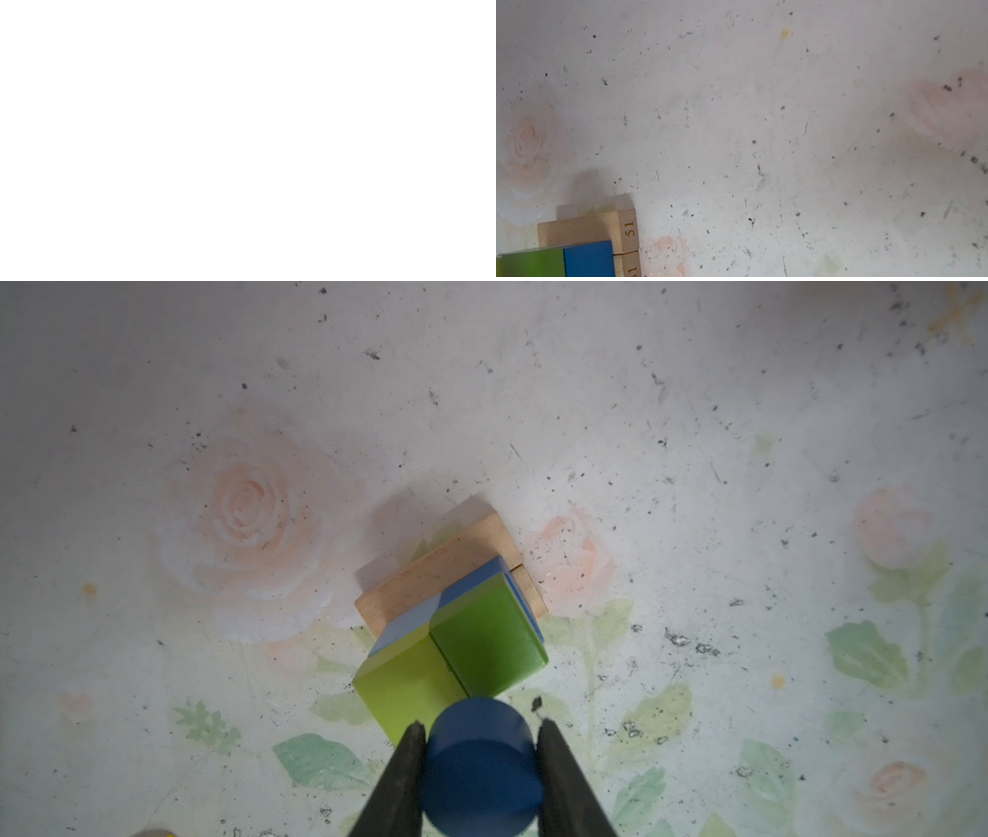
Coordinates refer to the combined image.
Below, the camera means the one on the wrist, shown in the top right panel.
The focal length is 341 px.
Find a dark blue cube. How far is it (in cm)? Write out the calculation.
Pixel: (588, 271)
Endpoints: (566, 276), (614, 271)
Apparent span = √((614 - 566)² + (276 - 271)²) = 48 px
Physical span ≈ 2.7 cm
Depth = focal length · physical span / apparent span = 341 · 2.7 / 48 = 19.2 cm
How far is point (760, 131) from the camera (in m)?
0.185
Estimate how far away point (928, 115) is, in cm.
15.3
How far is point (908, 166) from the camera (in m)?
0.157
